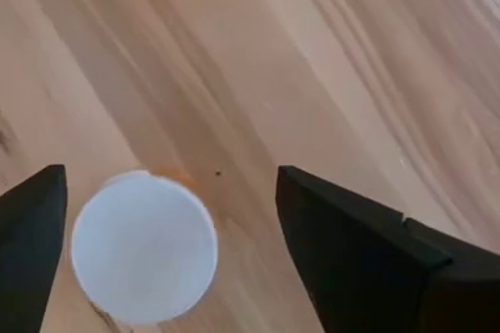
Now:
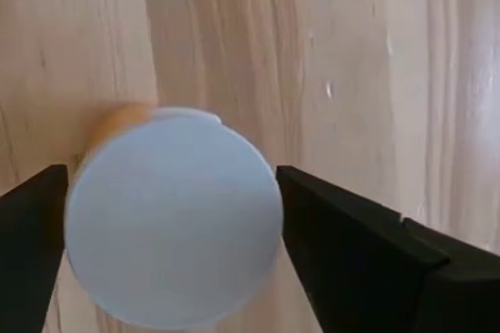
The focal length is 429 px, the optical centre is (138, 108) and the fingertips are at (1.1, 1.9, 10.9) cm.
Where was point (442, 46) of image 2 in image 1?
[347, 30]
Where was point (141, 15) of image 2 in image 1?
[104, 116]
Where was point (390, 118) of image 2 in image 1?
[332, 104]
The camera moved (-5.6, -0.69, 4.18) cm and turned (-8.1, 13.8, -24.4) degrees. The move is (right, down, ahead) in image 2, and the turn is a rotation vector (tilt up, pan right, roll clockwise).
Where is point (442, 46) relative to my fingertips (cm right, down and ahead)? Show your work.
Match in image 1: (347, 30)
Lens distortion: small
Corrected for the turn = (347, 30) rotated by (8.1, -13.8, 24.4) degrees = (260, 44)
Shift in x = 260 - 442 = -182 px
Pixels from centre = 260 - 138 = 122 px
Depth = (focal length * move right - pixels from centre * move ahead) / shift = (429 * (-5.6) - 122 * 4.18) / (-182) = (-2402.4 - 509.96) / (-182) = -2912.36 / (-182) = 16.0 cm
Right of the camera: about 11.5 cm
Down from the camera: about -2.4 cm
Offset = (right, down, depth) - fingertips = (11.5, -2.4, 16.0) - (1.1, 1.9, 10.9) = (10.4, -4.3, 5.1) cm
Between the fingers? no
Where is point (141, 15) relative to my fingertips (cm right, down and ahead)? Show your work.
Match in image 1: (104, 116)
Lens distortion: small
Corrected for the turn = (104, 116) rotated by (8.1, -13.8, 24.4) degrees = (11, 17)
Shift in x = 11 - 141 = -130 px
Pixels from centre = 11 - 138 = -127 px
Depth = (focal length * move right - pixels from centre * move ahead) / shift = (429 * (-5.6) - (-127) * 4.18) / (-130) = (-2402.4 - (-530.86)) / (-130) = -1871.54 / (-130) = 14.4 cm
Right of the camera = (x - centre x) * depth / focal length = (141 - 138) * 14.4 / 429 = 0.1 cm
Down from the camera = (y - centre y) * depth / focal length = (15 - 108) * 14.4 / 429 = -3.1 cm
Offset = (right, down, depth) - fingertips = (0.1, -3.1, 14.4) - (1.1, 1.9, 10.9) = (-1.0, -5.0, 3.5) cm
Between the fingers? no
